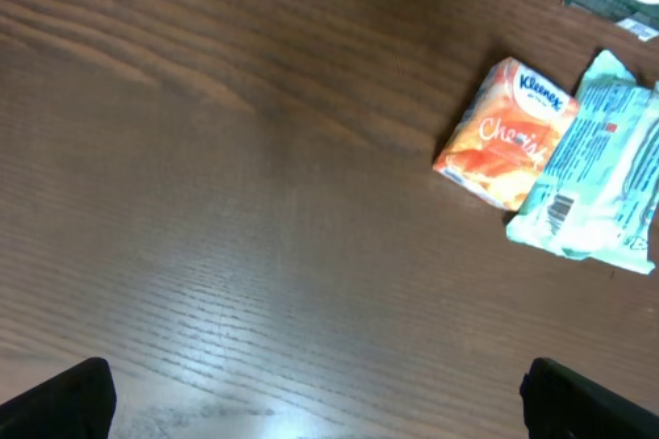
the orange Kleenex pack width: 2.1 in
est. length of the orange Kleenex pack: 2.9 in
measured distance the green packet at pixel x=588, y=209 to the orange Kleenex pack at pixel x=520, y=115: 2.7 in
